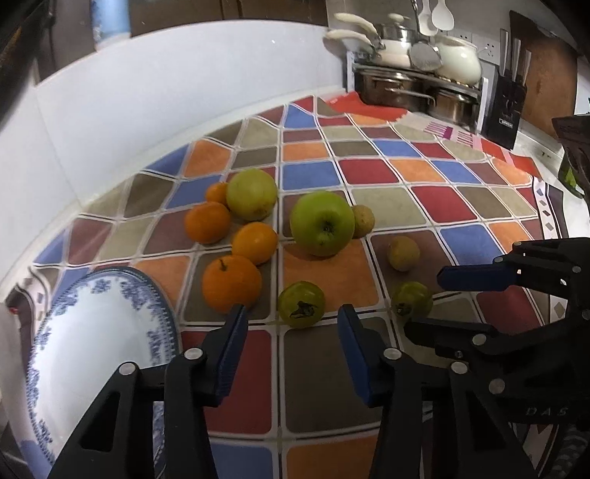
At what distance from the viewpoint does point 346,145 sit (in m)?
0.351

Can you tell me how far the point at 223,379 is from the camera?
0.069 metres

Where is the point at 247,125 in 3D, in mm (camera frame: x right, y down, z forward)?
(-83, -202, 372)

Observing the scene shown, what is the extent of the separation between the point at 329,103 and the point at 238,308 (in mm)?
604

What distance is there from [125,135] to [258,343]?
326mm

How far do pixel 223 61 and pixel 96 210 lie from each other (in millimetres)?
315

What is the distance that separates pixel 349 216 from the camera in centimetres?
16.8

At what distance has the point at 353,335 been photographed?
8.9cm

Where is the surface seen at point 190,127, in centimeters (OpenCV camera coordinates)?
(-17.1, -18.7, 32.8)

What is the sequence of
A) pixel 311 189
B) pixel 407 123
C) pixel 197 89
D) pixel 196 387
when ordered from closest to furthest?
pixel 196 387 → pixel 311 189 → pixel 197 89 → pixel 407 123

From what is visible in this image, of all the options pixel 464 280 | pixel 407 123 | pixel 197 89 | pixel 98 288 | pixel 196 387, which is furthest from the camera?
pixel 407 123

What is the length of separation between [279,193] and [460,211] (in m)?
0.210

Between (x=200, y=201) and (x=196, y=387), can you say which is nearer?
(x=196, y=387)

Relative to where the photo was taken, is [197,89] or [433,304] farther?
[197,89]

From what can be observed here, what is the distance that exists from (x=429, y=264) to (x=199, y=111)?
39.0 cm

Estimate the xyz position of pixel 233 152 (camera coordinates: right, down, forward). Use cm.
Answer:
(-10.2, -14.6, 36.2)

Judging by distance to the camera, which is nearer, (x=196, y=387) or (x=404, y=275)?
(x=196, y=387)

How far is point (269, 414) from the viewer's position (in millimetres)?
105

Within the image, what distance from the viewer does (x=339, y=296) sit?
0.524 feet

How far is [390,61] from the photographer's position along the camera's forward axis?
1.528ft

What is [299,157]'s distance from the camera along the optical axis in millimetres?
324

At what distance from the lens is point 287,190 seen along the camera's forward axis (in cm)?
26.3

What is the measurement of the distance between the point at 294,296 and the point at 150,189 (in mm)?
273
